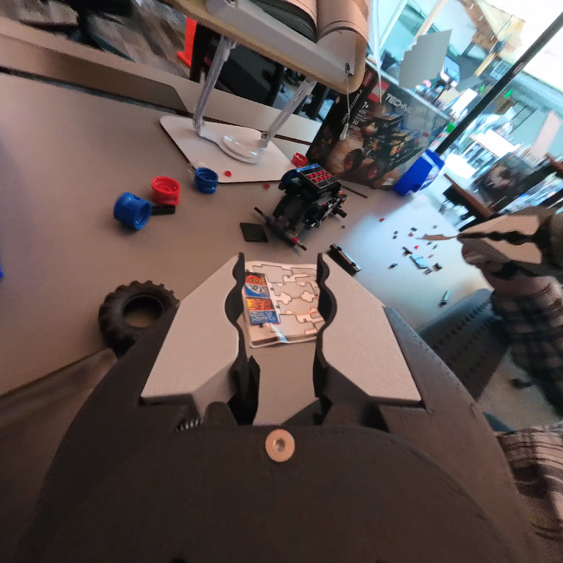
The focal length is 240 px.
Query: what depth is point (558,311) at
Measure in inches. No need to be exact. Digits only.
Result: 14
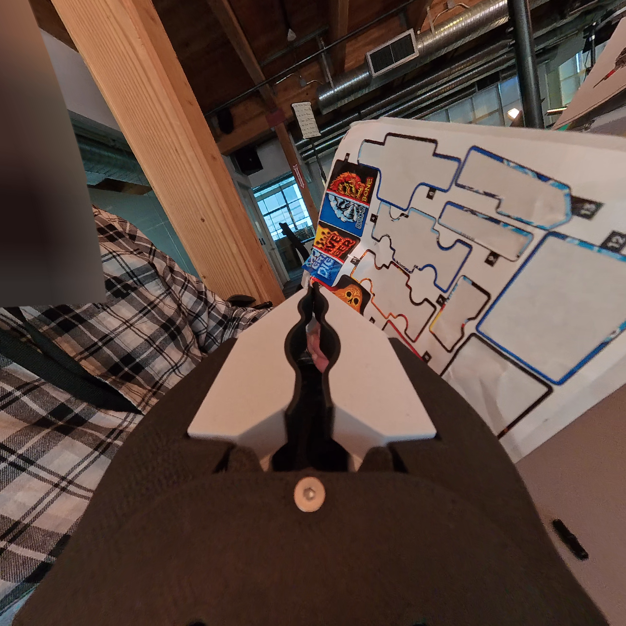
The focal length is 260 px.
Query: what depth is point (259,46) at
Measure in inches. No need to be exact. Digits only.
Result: 140
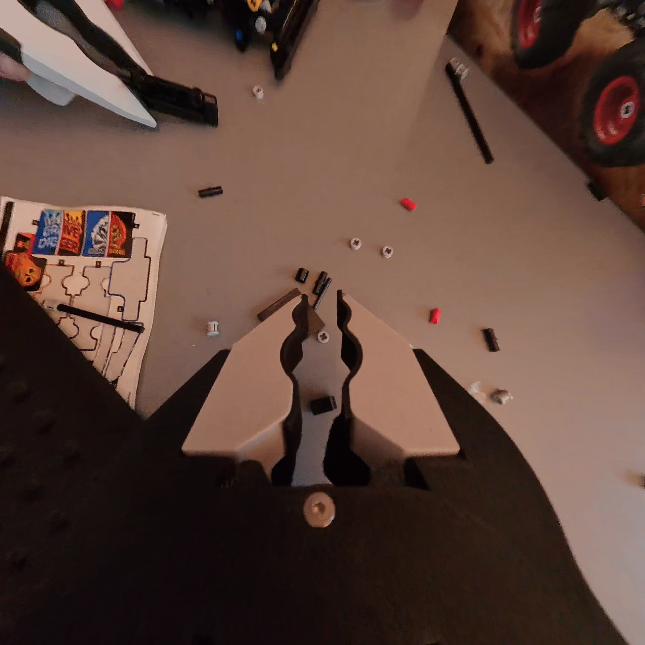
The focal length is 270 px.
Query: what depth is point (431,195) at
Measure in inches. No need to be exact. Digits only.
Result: 8
